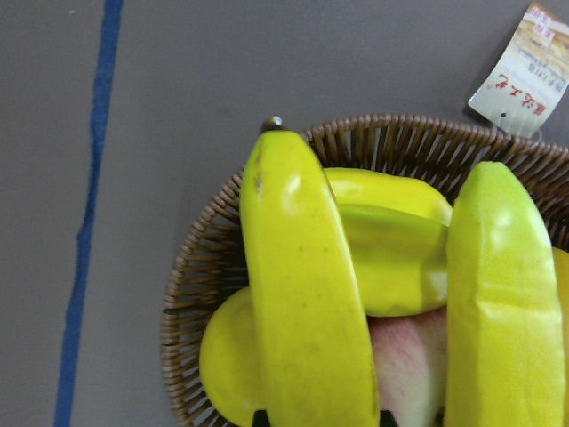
How far does the camera sit from point (148, 343)? (in cm) Tell me briefly.
=> Roughly 25.0 cm from the viewpoint.
I'd like the distance from the camera to point (462, 195). (in cm) Tell me briefly.
=> 16.9 cm, roughly.
I want to know how far point (328, 268) is from the camera. (in cm) Tell me briefly.
=> Depth: 12.4 cm.
Depth-wise, which is further back, point (374, 188) or point (506, 234)? Tell me briefly.
=> I think point (374, 188).
Can you estimate how far point (462, 195) is from point (374, 188)? (in cm) Tell me briefly.
=> ~3.8 cm
Checking: how far is point (487, 124) from my camera right now? (in cm) Tell me briefly.
=> That's 24.2 cm.
